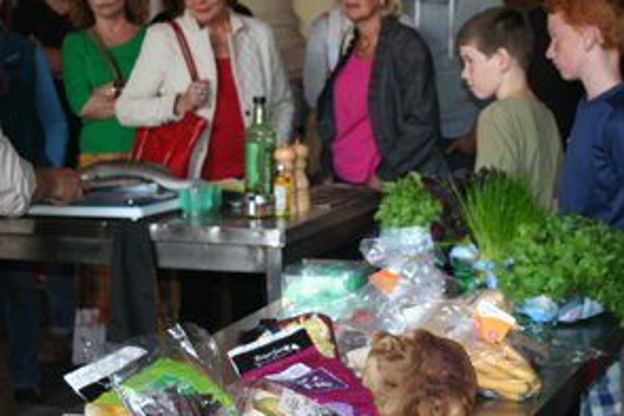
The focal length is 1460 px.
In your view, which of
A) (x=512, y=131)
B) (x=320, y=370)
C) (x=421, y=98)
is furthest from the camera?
(x=421, y=98)

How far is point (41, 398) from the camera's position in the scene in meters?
6.01

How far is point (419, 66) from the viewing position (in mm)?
5259

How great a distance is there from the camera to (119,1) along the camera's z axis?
5.87 metres

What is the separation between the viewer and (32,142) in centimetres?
576

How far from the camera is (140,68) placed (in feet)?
17.7

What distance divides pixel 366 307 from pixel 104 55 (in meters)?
2.91

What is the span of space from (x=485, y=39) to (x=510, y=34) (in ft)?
0.26

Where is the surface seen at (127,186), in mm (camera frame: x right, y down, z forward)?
(-591, -68, 4735)

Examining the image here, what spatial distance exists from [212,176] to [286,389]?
10.0 ft

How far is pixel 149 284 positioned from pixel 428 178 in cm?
97

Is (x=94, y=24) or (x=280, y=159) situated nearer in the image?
(x=280, y=159)

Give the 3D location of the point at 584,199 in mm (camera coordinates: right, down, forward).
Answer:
(747, -23, 3965)

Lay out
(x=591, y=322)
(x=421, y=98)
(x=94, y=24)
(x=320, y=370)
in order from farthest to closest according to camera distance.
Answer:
(x=94, y=24) > (x=421, y=98) > (x=591, y=322) > (x=320, y=370)

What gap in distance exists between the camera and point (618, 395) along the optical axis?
399cm

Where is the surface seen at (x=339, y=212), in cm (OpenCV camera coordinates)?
(9, 1, 460)

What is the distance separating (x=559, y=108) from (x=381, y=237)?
2065mm

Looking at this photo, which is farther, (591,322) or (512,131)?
(512,131)

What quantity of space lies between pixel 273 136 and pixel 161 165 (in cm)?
43

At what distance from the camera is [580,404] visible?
165 inches

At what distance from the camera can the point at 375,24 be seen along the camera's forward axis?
5360 millimetres

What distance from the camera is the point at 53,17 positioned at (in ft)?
21.1

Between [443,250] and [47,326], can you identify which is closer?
[443,250]
